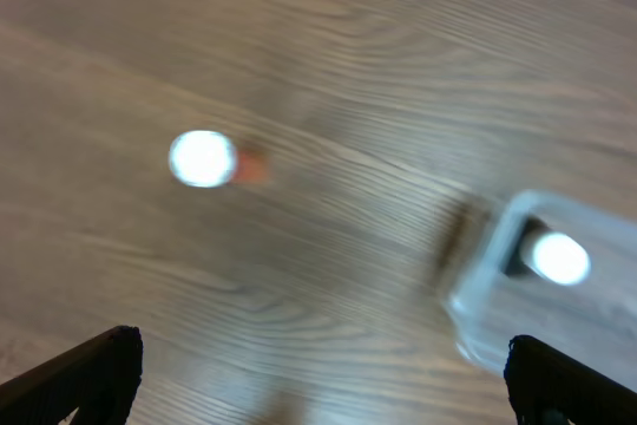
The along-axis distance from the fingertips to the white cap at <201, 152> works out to 15.4 cm.
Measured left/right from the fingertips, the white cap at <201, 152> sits 7.3 cm left.
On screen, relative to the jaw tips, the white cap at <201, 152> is higher.
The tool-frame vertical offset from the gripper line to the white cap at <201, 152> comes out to 0.3 cm up.
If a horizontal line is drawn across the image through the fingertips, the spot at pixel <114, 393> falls below it.
